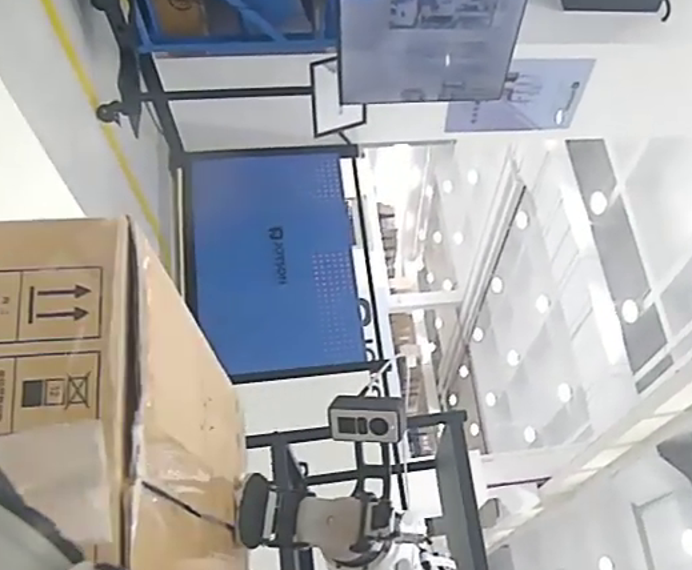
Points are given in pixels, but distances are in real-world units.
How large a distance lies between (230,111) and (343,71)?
117.7 centimetres

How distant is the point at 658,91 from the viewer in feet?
13.640

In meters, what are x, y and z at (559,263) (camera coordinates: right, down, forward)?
(1.833, -0.214, 5.462)

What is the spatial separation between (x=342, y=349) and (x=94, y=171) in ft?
4.885

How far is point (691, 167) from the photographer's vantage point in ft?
16.089

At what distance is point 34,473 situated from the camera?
24.2cm

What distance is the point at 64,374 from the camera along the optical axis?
27.1 centimetres

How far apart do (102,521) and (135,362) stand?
68 millimetres

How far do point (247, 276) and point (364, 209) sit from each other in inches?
33.60

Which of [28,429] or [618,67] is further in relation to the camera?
[618,67]

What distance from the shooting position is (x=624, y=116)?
429.3 centimetres

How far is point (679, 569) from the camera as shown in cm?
499.6

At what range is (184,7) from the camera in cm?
349.4

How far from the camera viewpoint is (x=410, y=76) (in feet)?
10.536

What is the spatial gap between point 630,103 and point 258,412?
121.42 inches

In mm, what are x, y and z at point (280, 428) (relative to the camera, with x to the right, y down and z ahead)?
(-353, 756, 3424)

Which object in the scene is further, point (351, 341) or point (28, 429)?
point (351, 341)

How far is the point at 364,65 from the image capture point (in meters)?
3.119

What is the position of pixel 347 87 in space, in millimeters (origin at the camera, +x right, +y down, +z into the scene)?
(17, -912, 3226)

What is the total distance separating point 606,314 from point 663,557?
231.5cm
